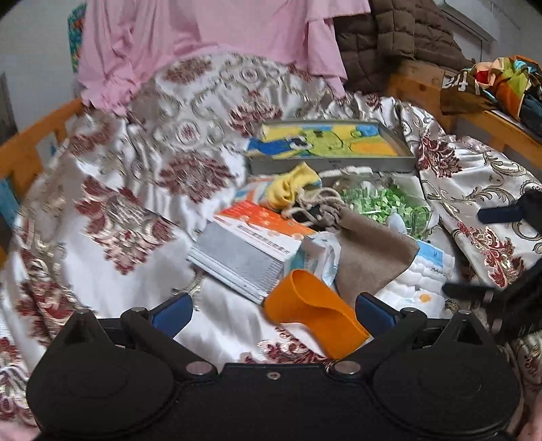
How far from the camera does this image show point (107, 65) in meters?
0.745

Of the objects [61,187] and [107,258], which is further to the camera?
[61,187]

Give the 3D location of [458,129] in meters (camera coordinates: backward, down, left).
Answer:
(-0.547, -0.305, -0.536)

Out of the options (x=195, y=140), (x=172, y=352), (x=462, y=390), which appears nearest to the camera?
(x=462, y=390)

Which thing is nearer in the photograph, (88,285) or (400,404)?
(400,404)

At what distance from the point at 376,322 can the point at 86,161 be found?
493 millimetres

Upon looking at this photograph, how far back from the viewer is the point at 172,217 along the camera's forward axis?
381 millimetres

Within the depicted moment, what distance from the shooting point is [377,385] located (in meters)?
0.050

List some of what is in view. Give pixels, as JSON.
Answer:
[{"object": "orange band", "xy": [314, 317]}]

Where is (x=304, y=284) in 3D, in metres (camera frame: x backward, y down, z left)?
(-0.225, 0.045, -0.027)

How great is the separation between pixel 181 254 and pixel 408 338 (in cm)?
25.3

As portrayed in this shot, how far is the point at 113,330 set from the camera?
0.257 feet

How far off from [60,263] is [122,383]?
0.891 feet

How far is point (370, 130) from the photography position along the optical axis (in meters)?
0.651

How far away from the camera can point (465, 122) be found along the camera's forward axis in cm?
51.0

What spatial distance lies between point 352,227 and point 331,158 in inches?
9.11

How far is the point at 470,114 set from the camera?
1.576ft

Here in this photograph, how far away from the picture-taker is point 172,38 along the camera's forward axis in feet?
2.610
